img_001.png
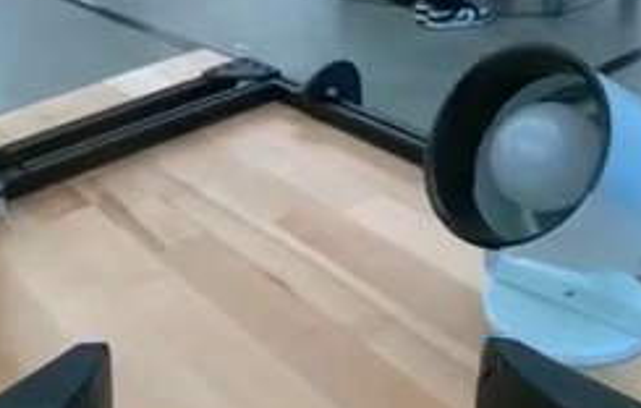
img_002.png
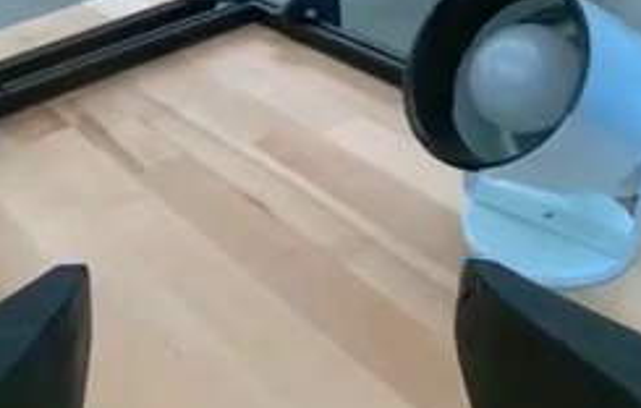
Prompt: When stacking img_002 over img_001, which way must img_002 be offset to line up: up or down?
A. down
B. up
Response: A

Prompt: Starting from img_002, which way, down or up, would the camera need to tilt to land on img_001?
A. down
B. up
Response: B

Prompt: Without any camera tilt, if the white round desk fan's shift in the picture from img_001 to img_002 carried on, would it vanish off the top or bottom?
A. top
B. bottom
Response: A

